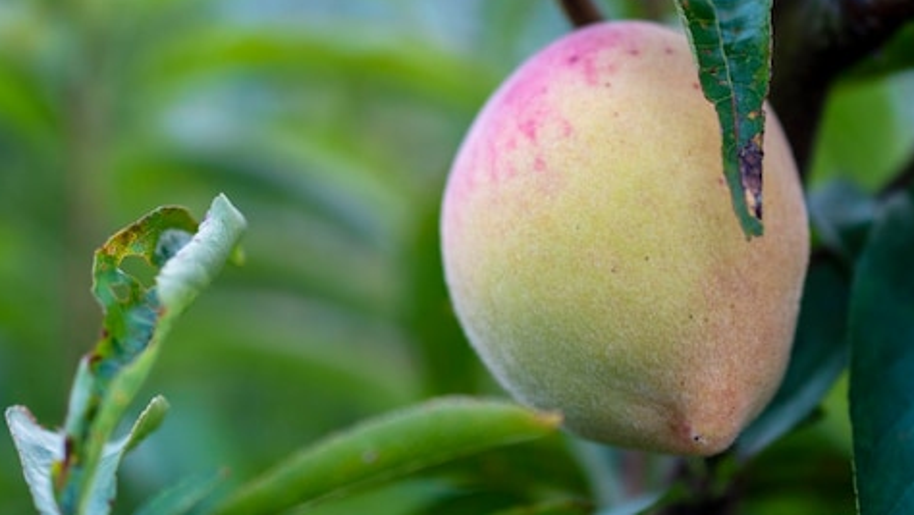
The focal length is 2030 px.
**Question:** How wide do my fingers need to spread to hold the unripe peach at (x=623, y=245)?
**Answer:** 0.058 metres

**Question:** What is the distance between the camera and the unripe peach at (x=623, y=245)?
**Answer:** 0.265 metres

